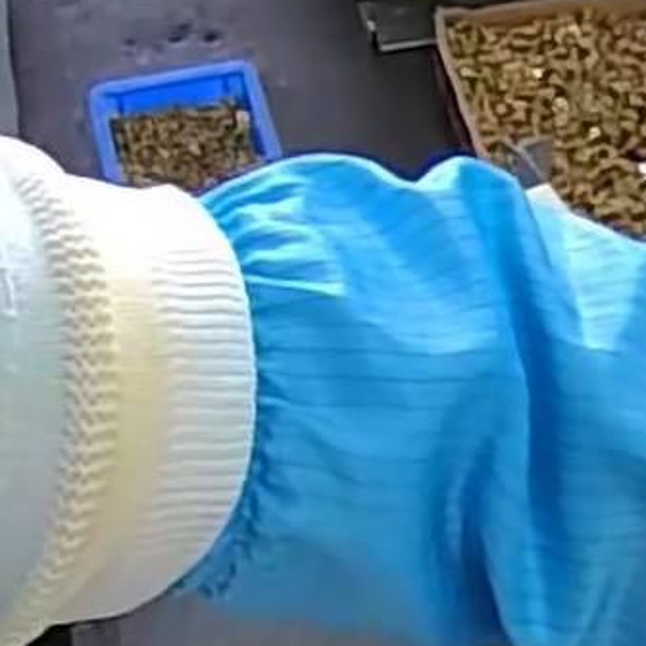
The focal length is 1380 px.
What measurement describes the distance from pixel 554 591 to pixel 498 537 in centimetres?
1.8

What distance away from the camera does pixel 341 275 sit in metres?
0.29

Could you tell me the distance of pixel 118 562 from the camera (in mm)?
278

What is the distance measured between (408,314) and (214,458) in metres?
0.05

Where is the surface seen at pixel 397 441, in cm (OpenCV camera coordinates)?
(1.5, 2.3, 28.5)

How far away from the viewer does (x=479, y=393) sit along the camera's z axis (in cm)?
29.3

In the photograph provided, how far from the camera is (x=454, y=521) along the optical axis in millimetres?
325

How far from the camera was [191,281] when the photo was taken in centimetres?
28.1

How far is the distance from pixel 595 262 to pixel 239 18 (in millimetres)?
642

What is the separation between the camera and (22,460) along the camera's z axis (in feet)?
0.83

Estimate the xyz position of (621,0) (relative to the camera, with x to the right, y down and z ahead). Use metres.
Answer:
(0.190, -0.203, 0.860)

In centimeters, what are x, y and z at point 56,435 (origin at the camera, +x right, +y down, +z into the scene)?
(-4.8, 2.0, 25.5)

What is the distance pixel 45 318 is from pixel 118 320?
14 millimetres

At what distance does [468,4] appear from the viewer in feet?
2.82

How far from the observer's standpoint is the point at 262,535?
0.29 m

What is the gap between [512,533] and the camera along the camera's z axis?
0.31m
